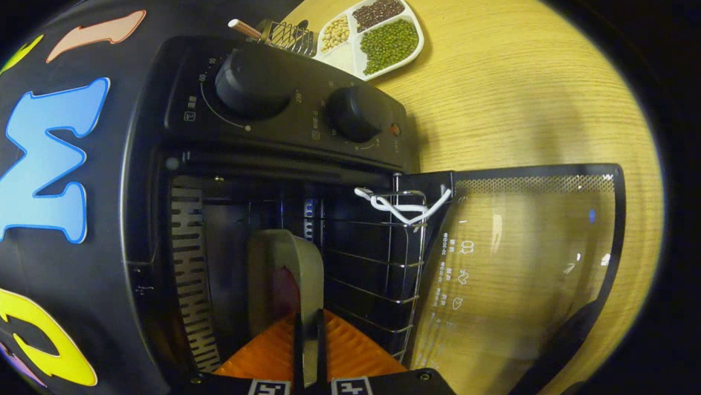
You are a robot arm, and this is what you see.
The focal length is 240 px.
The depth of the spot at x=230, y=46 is 0.081m.
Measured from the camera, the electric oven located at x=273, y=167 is 0.101m away.
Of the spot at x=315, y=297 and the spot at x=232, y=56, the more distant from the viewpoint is the spot at x=315, y=297.
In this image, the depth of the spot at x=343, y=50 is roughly 0.226m.
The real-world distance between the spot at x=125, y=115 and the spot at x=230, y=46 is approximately 0.061m.
